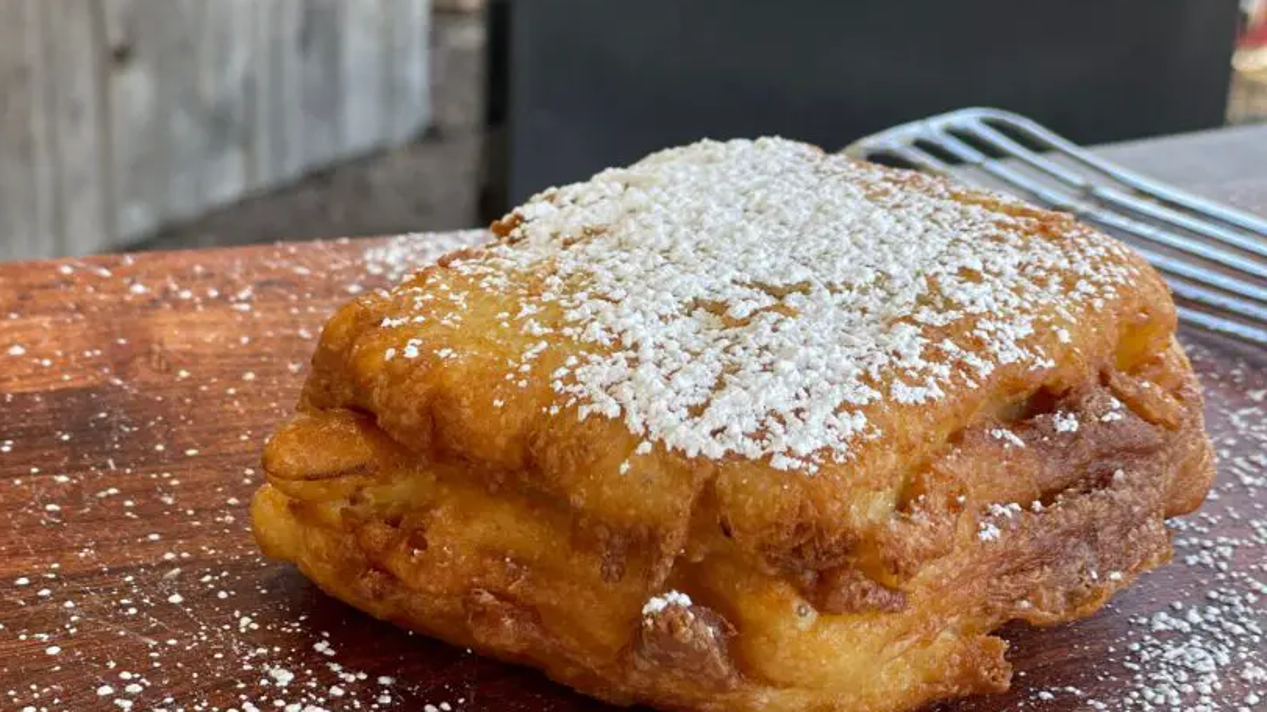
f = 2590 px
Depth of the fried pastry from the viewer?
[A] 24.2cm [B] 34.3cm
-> B
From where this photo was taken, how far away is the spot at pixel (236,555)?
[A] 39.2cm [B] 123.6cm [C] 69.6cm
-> A
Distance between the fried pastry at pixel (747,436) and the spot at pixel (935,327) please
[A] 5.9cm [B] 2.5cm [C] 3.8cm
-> C
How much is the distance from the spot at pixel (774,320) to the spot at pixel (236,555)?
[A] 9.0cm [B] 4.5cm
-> A
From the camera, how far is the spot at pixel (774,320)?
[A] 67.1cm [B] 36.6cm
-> B
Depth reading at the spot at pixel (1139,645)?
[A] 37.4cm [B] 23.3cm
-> A
